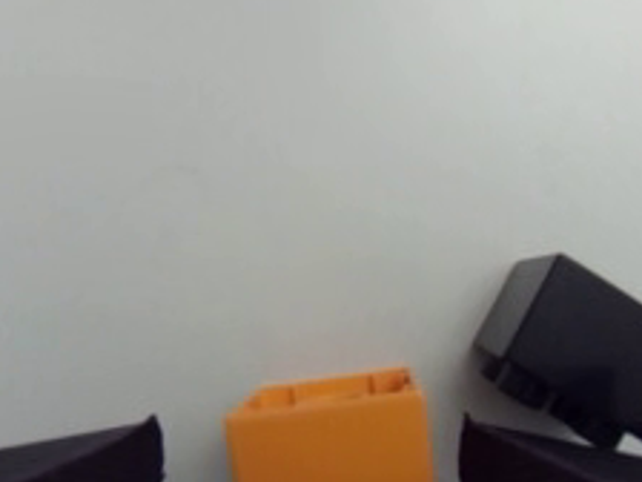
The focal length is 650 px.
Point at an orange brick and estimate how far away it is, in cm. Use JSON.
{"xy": [333, 457], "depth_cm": 9.8}
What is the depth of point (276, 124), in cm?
13.3
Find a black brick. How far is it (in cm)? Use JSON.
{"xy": [591, 351], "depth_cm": 9.4}
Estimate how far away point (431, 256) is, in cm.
12.9
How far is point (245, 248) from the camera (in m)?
0.133
